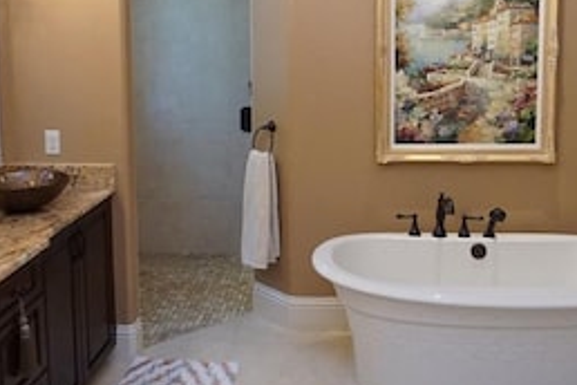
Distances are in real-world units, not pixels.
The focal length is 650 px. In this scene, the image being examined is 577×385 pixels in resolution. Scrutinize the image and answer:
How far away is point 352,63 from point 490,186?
40.2 inches

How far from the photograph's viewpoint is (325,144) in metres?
3.56

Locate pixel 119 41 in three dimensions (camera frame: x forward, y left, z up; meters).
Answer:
(3.14, 0.82, 0.75)

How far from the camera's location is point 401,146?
3.51 metres

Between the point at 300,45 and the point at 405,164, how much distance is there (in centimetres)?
87

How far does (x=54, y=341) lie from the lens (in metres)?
2.68

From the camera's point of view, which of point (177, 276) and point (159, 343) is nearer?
point (159, 343)

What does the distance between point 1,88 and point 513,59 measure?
263 cm

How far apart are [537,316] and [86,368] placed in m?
1.96

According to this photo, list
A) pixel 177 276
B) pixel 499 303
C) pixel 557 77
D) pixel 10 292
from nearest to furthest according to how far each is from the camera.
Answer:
1. pixel 10 292
2. pixel 499 303
3. pixel 557 77
4. pixel 177 276

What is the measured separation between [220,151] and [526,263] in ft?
7.72

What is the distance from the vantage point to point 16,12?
10.4ft

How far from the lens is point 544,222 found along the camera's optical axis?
11.7 ft

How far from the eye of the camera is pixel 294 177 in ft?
11.9

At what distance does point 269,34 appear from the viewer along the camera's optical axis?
358cm

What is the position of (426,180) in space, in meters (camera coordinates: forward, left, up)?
(3.57, -0.76, 0.08)

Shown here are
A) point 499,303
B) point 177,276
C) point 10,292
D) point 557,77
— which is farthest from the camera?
point 177,276

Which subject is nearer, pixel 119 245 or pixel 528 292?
pixel 528 292

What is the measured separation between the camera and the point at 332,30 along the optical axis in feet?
11.2

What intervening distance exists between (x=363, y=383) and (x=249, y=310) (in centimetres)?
113

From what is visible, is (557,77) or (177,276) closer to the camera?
(557,77)

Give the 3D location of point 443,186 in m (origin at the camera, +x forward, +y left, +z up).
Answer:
(3.56, -0.86, 0.04)

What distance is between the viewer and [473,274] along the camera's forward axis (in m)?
3.42
